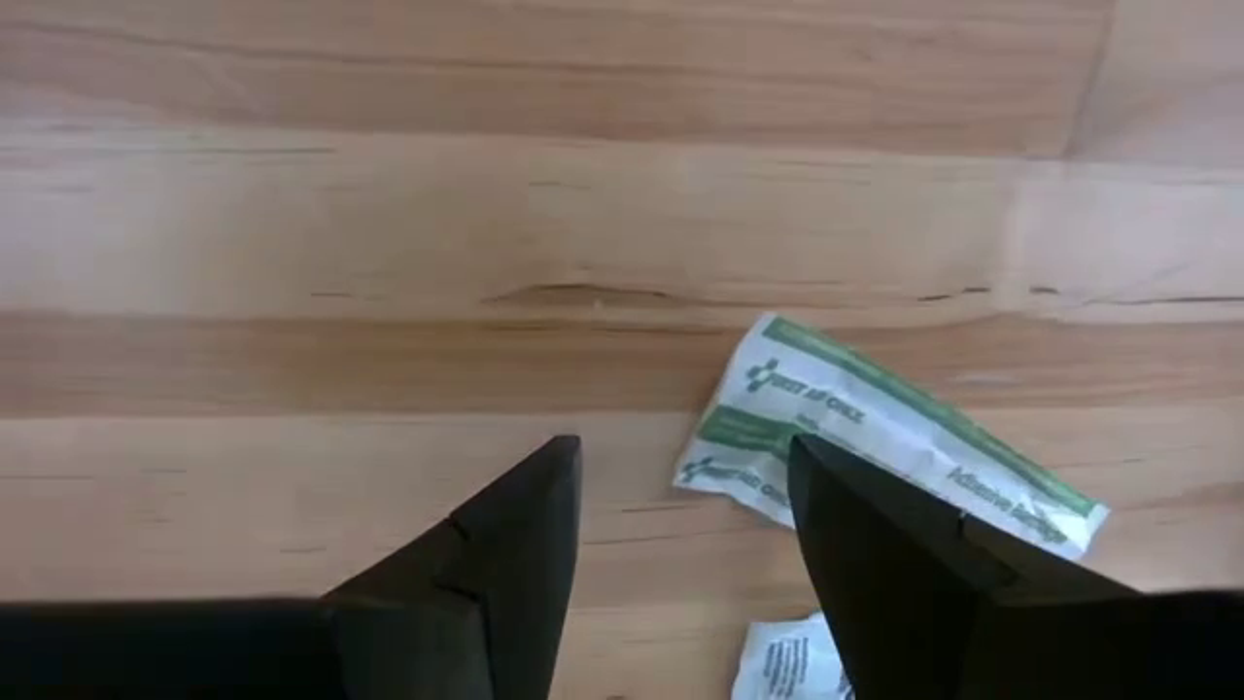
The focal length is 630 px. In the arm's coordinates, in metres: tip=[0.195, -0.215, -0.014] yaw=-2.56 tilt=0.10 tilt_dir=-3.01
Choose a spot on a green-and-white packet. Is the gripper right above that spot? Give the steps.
Green-and-white packet: pixel (801, 385)
Where the gripper would land: (695, 457)
Offset right in the picture ~ 0.018 m
Offset up in the picture ~ 0.012 m
Picture right, in the arm's axes = (cos(yaw), sin(yaw)) = (cos(-2.56), sin(-2.56)) = (-0.836, -0.549)
Picture up, in the arm's axes = (-sin(yaw), cos(yaw)) = (0.549, -0.836)
Move = offset right * picture right + offset up * picture up = 0.018 * (-0.836, -0.549) + 0.012 * (0.549, -0.836) = (-0.008, -0.020) m
Goal = tip + move = (0.195, -0.215) + (-0.008, -0.020) = (0.187, -0.235) m
Distance to move = sqrt((-0.008)**2 + (-0.020)**2) = 0.022 m
Lined up (within 0.02 m)? 0.022 >= 0.02, so no
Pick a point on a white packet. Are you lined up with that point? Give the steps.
White packet: pixel (788, 662)
Where the gripper would land: (695, 457)
Offset right in the picture ~ 0.022 m
Offset up in the picture ~ -0.054 m
Picture right, in the arm's axes = (cos(yaw), sin(yaw)) = (cos(-2.56), sin(-2.56)) = (-0.836, -0.549)
Picture up, in the arm's axes = (-sin(yaw), cos(yaw)) = (0.549, -0.836)
Move = offset right * picture right + offset up * picture up = 0.022 * (-0.836, -0.549) + (-0.054) * (0.549, -0.836) = (-0.048, 0.033) m
Goal = tip + move = (0.195, -0.215) + (-0.048, 0.033) = (0.147, -0.182) m
Distance to move = sqrt((-0.048)**2 + 0.033**2) = 0.058 m
Lined up (within 0.02 m)? 0.058 >= 0.02, so no
